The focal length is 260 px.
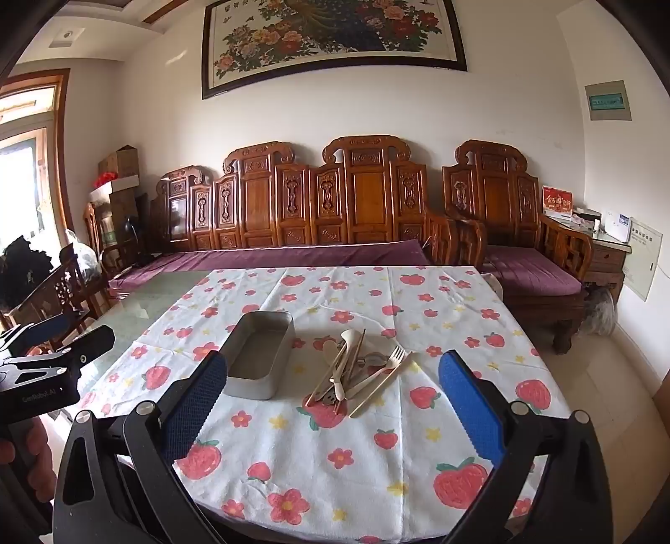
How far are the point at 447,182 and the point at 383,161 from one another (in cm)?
40.4

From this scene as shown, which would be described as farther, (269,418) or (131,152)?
(131,152)

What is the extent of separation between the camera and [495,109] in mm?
1139

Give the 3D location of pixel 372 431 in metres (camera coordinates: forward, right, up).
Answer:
(0.342, 0.060, -0.226)

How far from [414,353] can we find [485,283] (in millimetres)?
424

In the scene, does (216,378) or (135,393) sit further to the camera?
(135,393)

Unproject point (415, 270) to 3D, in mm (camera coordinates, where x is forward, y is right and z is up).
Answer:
(850, 278, 40)

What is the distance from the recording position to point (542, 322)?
89.1 cm

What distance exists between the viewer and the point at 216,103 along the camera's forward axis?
54.42 inches

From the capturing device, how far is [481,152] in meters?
1.241

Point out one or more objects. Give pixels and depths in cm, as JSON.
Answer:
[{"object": "fork", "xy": [383, 370], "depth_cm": 45.6}, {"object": "strawberry tablecloth", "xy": [335, 481], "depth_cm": 26.9}]

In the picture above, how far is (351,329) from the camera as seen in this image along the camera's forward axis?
0.538 metres

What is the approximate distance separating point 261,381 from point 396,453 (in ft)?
0.786

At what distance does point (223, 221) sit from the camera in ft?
5.372

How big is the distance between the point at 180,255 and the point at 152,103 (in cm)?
144.9

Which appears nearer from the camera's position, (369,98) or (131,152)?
(369,98)

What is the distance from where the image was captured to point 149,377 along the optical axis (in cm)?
44.4

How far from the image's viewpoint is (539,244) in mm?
1243
